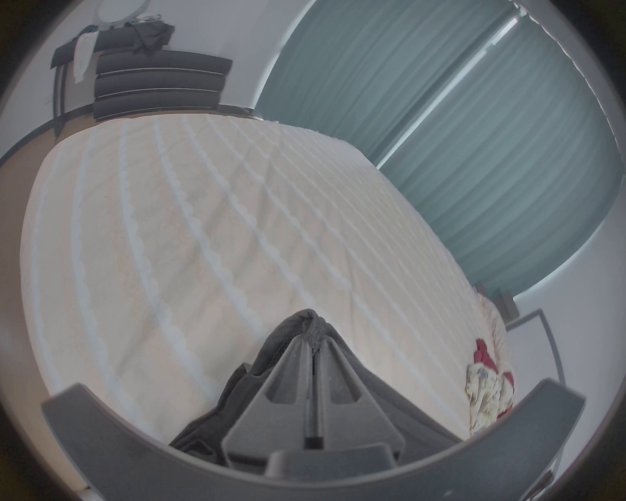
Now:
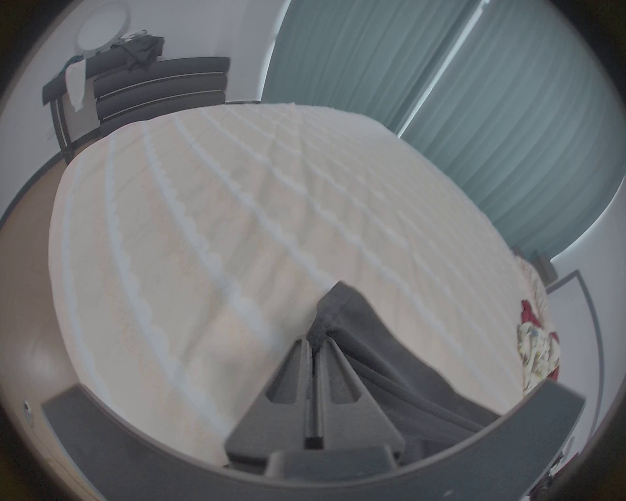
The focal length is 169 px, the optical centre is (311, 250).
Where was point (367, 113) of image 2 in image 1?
[353, 140]
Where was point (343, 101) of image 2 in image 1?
[332, 125]
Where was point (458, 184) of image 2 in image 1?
[428, 220]
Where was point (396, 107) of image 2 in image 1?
[381, 140]
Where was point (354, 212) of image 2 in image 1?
[301, 249]
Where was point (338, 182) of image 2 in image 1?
[293, 216]
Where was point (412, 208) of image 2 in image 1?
[368, 247]
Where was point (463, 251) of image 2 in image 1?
[415, 291]
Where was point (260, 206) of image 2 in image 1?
[205, 236]
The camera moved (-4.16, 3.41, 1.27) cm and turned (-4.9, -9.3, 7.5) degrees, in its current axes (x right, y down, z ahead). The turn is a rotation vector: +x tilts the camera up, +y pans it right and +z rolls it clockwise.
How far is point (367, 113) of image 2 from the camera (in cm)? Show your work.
Match in image 1: (353, 140)
Lens distortion: too large to triangulate
Depth ≈ 112.4 cm
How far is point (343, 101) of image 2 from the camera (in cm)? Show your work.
Match in image 1: (332, 125)
Lens distortion: too large to triangulate
Depth ≈ 116.8 cm
